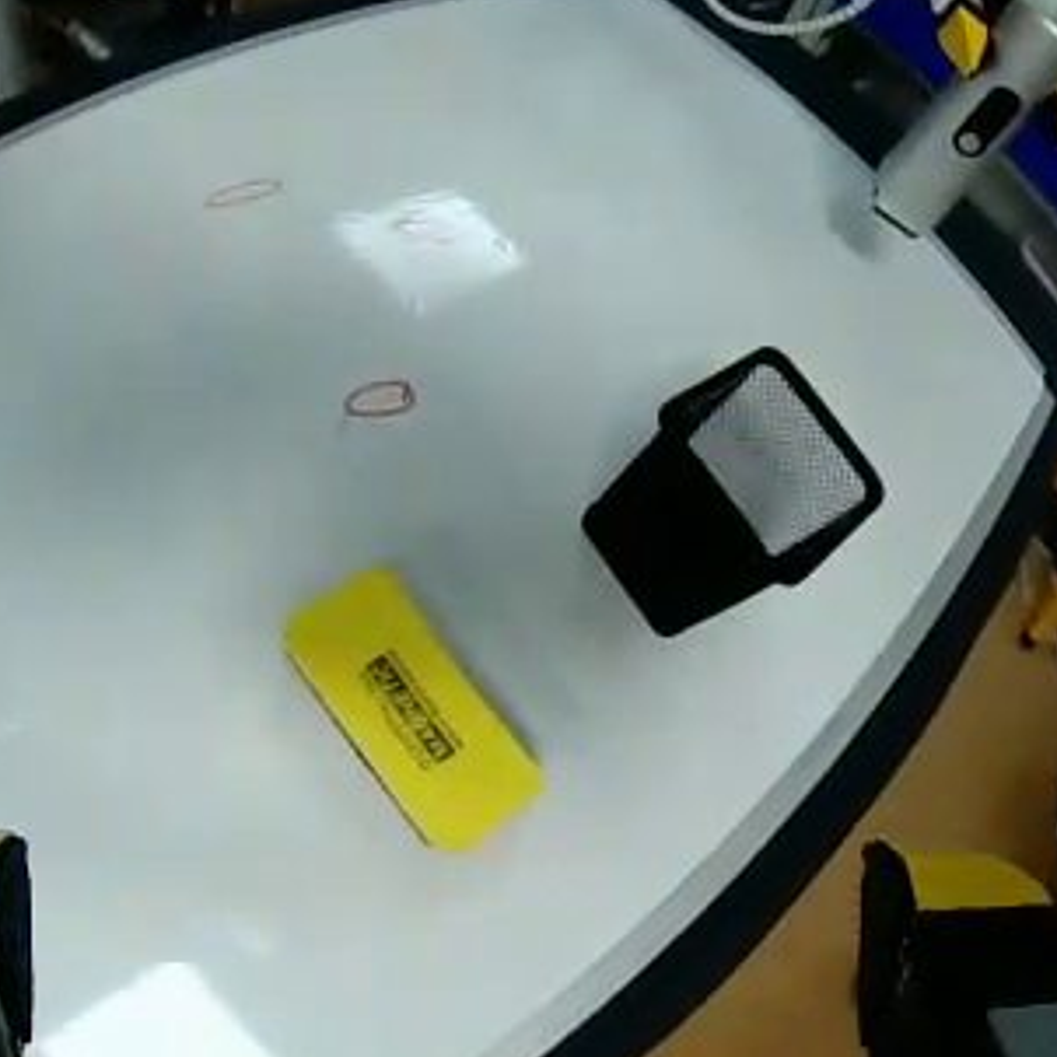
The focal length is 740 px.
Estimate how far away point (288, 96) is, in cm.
41.8
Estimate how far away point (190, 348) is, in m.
0.336
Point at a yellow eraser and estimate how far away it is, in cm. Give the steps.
Pixel: (369, 652)
Edge pixels: (329, 596), (496, 825)
Size in the image = √((496 − 329)² + (825 − 596)²) = 283 px
Actual size ≈ 10.7 cm
Depth = focal length × actual size / size in the image = 740 × 10.7 / 283 = 28.0 cm
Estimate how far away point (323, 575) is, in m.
0.307
